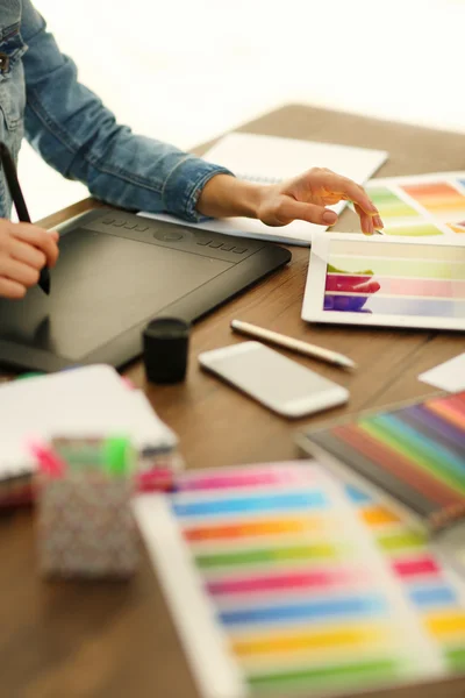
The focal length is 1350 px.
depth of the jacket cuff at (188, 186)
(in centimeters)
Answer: It's 155.9 centimeters away.
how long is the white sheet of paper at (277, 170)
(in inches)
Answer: Somewhere around 13.0 inches.
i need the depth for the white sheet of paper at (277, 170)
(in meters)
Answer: It's 1.718 meters away.
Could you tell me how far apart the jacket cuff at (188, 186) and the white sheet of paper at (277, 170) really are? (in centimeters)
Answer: I get 19.6 centimeters.
